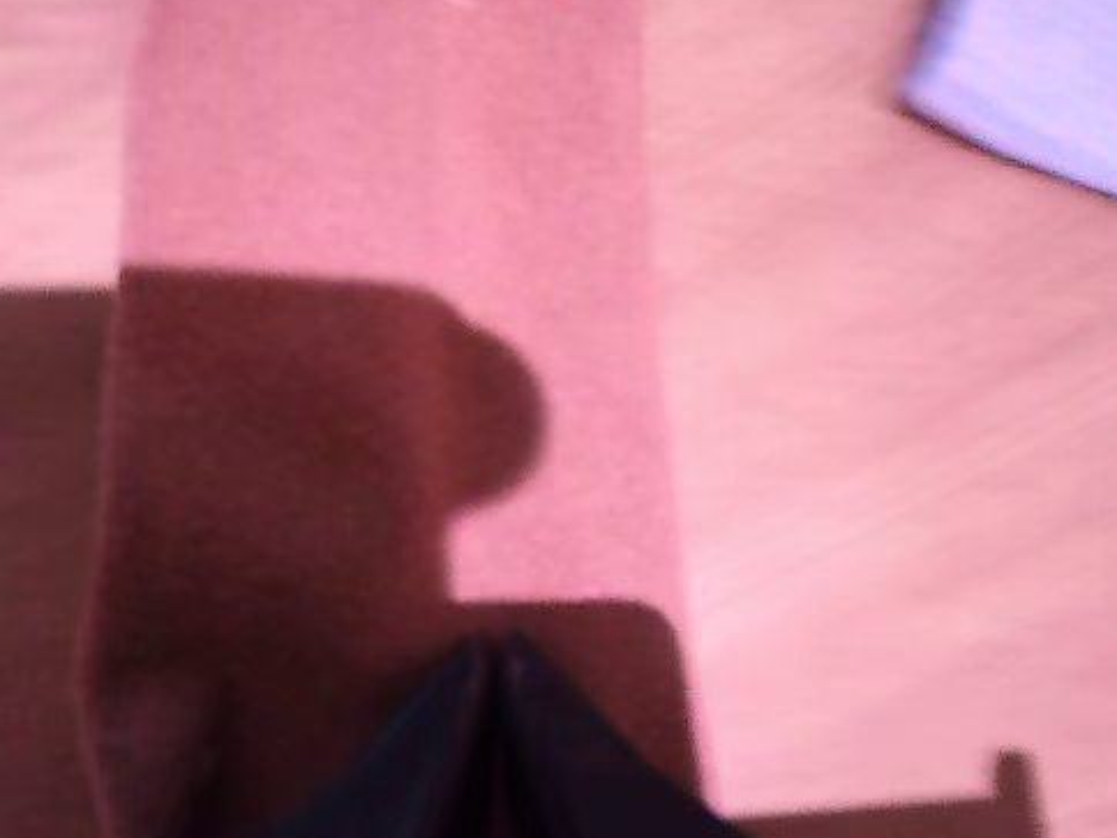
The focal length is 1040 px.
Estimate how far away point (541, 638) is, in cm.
13.4
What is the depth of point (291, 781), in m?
0.13
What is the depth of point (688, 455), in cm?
14.6
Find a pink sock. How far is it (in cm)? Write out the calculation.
Pixel: (384, 315)
Endpoints: (111, 371), (653, 341)
Apparent size = √((653 − 111)² + (371 − 341)²) = 543 px
Physical size ≈ 7.3 cm
Depth = focal length × physical size ÷ apparent size = 1040 × 7.3 ÷ 543 = 14.0 cm
